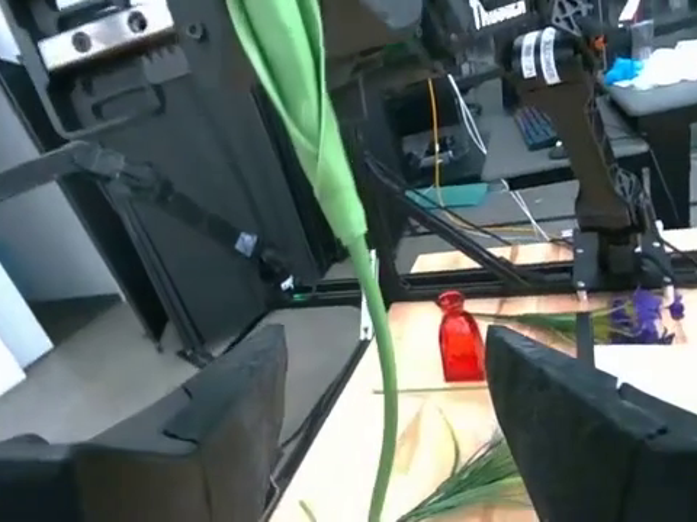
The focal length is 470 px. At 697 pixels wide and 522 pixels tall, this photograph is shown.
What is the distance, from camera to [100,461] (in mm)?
39

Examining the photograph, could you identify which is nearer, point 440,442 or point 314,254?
point 440,442

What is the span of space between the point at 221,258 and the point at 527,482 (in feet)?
8.75

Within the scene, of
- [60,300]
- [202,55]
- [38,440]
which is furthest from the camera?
[60,300]

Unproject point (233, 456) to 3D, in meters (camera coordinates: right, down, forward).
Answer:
(-0.017, 0.029, 0.069)

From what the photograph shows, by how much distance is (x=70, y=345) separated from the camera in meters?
3.36

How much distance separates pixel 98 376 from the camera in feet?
9.19

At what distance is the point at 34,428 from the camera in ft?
8.15

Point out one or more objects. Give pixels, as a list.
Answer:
- green stem (362, 276)

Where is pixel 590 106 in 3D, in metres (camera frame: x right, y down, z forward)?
(0.251, -0.160, 0.485)

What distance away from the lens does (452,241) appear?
0.75m

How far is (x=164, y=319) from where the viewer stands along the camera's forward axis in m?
2.97

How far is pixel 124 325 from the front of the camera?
3398 millimetres

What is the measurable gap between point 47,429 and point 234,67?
2930 millimetres

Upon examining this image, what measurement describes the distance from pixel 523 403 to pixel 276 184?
9.167 ft

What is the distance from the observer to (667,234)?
77.3cm

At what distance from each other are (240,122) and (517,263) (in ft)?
6.95

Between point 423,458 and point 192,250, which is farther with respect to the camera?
point 192,250
